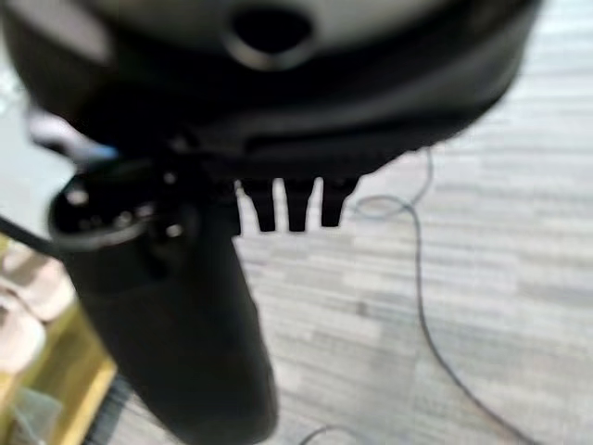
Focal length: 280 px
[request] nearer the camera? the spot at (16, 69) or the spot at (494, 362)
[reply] spot at (16, 69)
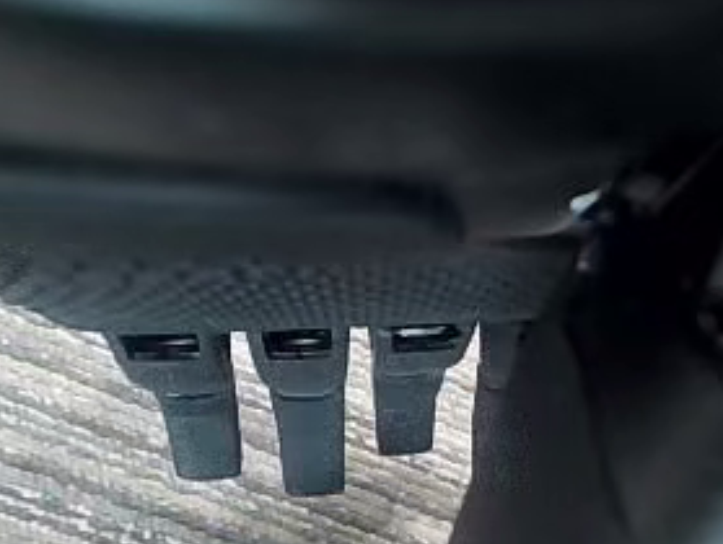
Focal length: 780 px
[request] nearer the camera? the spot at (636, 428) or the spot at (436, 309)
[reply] spot at (636, 428)
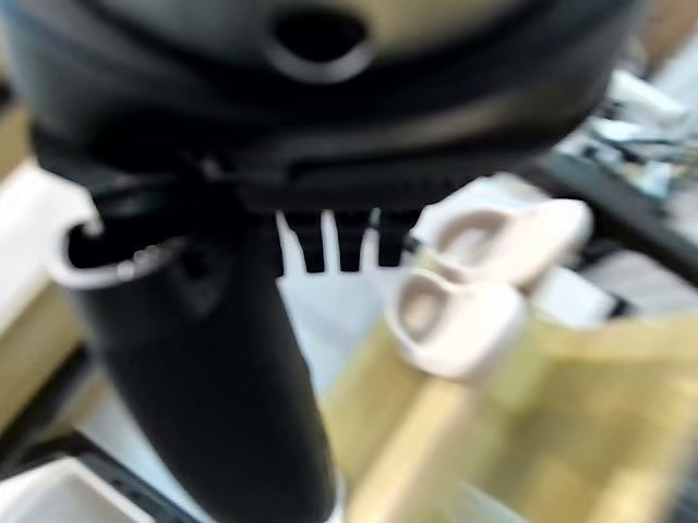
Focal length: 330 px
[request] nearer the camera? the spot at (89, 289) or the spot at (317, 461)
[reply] spot at (89, 289)
